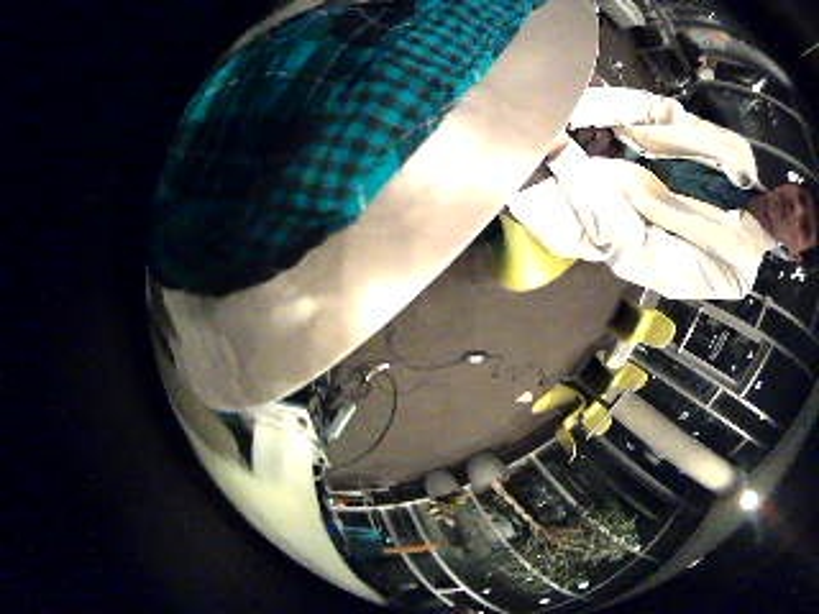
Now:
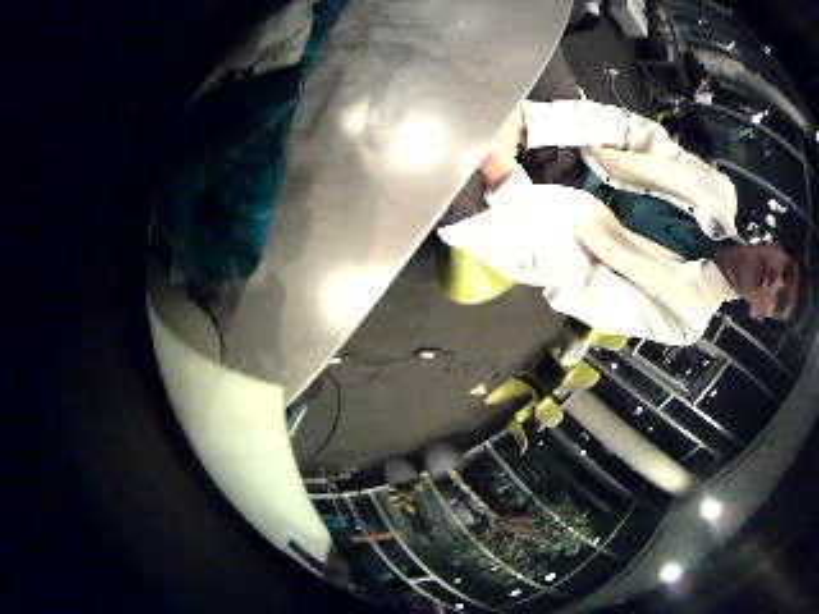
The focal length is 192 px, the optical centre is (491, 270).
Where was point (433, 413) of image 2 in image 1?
[480, 422]
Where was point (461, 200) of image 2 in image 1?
hidden
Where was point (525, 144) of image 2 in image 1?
[571, 124]
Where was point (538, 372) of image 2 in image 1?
[585, 377]
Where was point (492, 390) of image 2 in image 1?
[539, 397]
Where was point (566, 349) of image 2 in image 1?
[612, 351]
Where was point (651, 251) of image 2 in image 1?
[695, 206]
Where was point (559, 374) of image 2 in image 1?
[605, 379]
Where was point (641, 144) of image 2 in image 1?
[663, 118]
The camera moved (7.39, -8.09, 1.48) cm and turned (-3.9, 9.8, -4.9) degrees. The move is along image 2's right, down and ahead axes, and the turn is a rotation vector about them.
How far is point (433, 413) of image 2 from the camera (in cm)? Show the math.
Same point in image 1: (480, 422)
Lens distortion: too large to triangulate
Estimated depth ≈ 162.5 cm
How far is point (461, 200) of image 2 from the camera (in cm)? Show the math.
Same point in image 1: hidden, so can't triangulate
Estimated depth ≈ 30.1 cm
